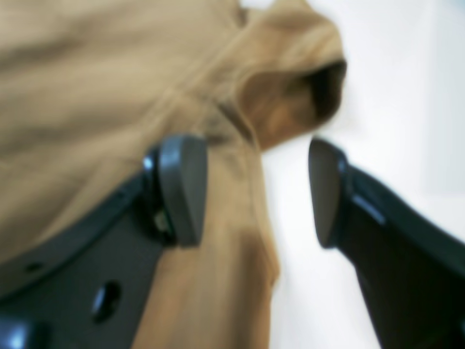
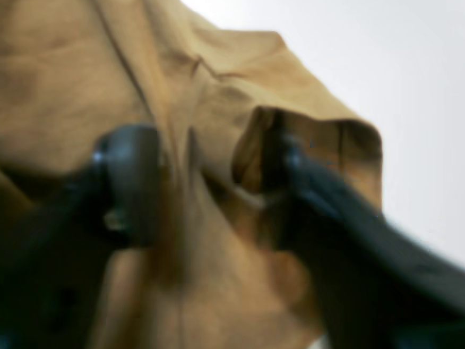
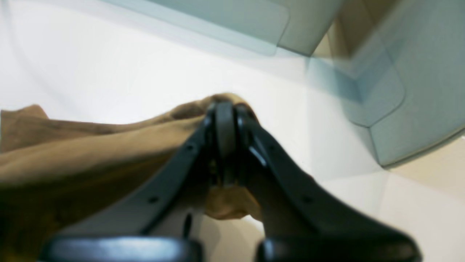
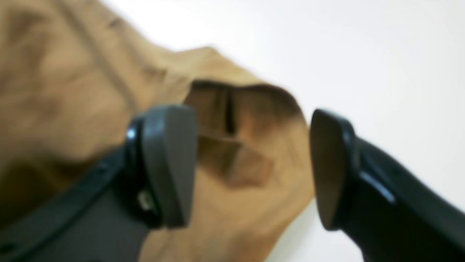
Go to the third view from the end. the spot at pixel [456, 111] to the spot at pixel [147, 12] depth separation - 1.8 inches.
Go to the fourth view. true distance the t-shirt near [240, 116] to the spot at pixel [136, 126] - 4.5 inches.
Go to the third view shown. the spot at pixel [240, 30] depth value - 19.7 inches.
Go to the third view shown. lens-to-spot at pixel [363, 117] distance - 17.8 inches.
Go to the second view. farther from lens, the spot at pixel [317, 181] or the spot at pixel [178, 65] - The spot at pixel [178, 65].
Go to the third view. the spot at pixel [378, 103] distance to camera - 17.1 inches.
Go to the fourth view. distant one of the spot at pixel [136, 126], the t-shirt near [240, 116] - The t-shirt near [240, 116].
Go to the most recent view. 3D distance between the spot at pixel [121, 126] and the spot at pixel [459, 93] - 9.5 inches.
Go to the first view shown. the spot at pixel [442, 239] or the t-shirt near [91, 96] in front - The spot at pixel [442, 239].
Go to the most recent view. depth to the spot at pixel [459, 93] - 8.1 inches.
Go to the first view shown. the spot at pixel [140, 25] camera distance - 8.6 inches.
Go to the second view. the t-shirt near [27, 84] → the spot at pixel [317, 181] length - 4.0 inches.
